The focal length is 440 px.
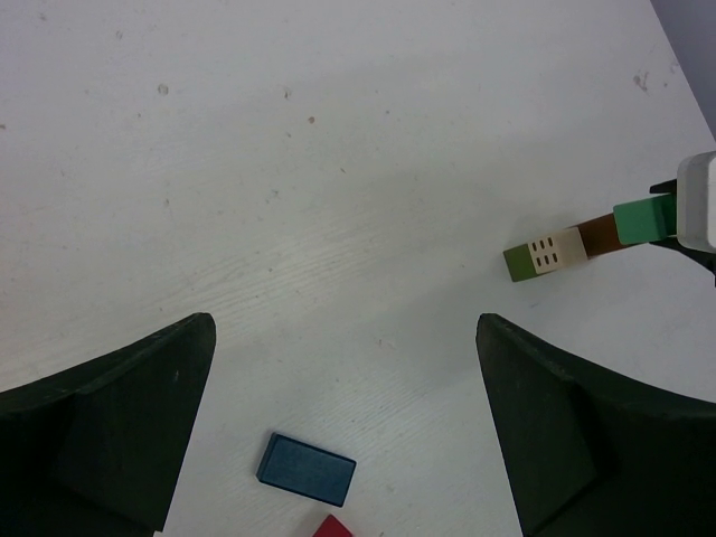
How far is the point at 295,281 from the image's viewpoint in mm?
319

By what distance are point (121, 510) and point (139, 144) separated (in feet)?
0.874

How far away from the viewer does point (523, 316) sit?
395 millimetres

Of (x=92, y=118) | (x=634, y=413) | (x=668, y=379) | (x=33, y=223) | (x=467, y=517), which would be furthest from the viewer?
(x=668, y=379)

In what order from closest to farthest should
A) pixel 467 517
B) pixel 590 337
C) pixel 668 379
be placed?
1. pixel 467 517
2. pixel 590 337
3. pixel 668 379

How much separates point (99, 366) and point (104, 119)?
25.8 cm

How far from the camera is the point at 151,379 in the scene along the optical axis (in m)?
0.104

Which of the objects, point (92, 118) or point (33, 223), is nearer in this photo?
point (33, 223)

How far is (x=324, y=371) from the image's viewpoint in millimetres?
315

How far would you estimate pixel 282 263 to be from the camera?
31.8 centimetres

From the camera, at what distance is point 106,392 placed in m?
0.086

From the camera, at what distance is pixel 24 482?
0.066 meters

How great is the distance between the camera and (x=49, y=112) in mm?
279

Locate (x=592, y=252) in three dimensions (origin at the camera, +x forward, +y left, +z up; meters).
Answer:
(0.358, -0.188, 0.016)

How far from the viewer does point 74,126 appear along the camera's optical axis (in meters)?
0.283

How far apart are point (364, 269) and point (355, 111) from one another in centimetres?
13.6

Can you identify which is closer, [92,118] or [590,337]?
[92,118]

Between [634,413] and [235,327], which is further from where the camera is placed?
[235,327]

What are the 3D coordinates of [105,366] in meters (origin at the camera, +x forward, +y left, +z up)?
(0.097, 0.058, -0.021)

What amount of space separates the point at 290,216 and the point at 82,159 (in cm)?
14.0

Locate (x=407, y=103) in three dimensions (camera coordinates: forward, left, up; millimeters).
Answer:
(390, -38, 151)

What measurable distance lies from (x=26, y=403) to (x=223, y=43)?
13.04 inches

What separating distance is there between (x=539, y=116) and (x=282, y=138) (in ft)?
0.915
